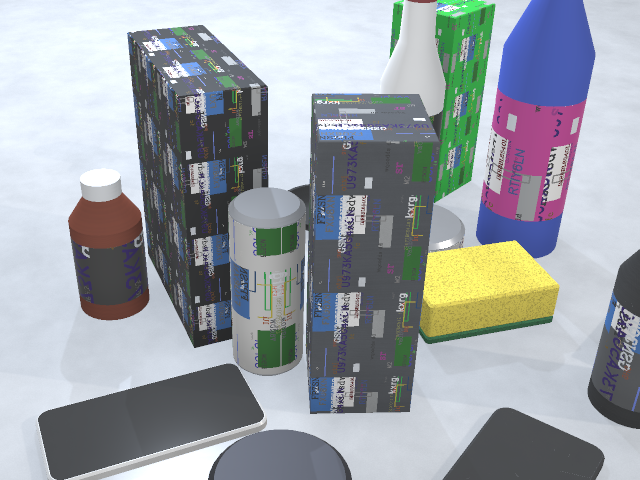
Q: Quick one: depth of the phone at (148, 423) in centimetres? Digits only.
A: 54.9
Q: In this picture, how far from the camera is the box at (195, 164) in centimetres? Digits only.
A: 55.3
Q: Which one is farther, camera-wise: the bottle at (108, 248) or point (123, 93)?
A: point (123, 93)
Q: Measure how far the phone at (148, 423) and the bottle at (108, 248) are from each other. Answer in centimetres. Digits only.
A: 14.6
Q: Find the depth of point (374, 113). Answer in centimetres. Digits only.
A: 50.3
Q: For this image, determine the depth of point (520, 1). Answer in centimetres. Digits only.
A: 153.0
Q: Point (378, 400) is how far from the camera in centimetres? Digits only.
A: 56.9
Q: How far is it from the box at (195, 164) over to point (291, 134) in centimetres? Digits only.
A: 43.8
